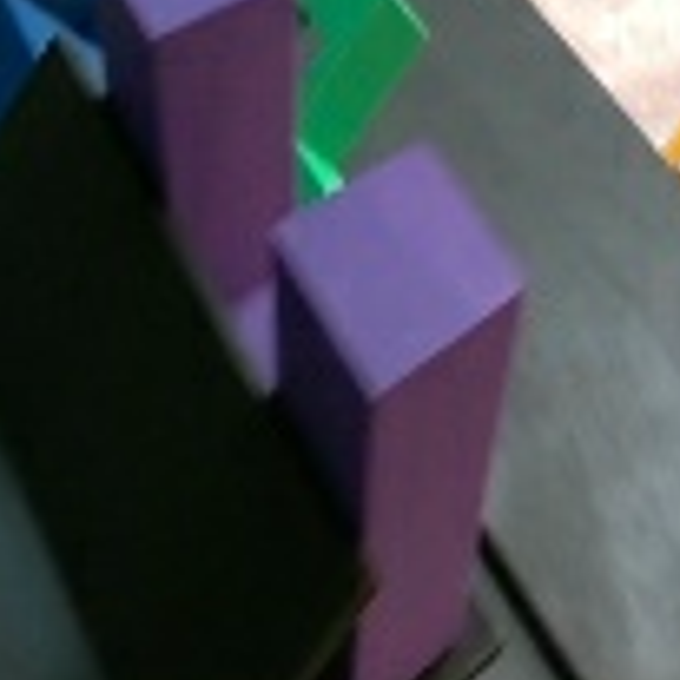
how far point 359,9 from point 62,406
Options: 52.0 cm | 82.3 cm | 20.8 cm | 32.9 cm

20.8 cm

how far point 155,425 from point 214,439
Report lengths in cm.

1.4 cm.

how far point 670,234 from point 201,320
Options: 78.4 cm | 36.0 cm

36.0 cm

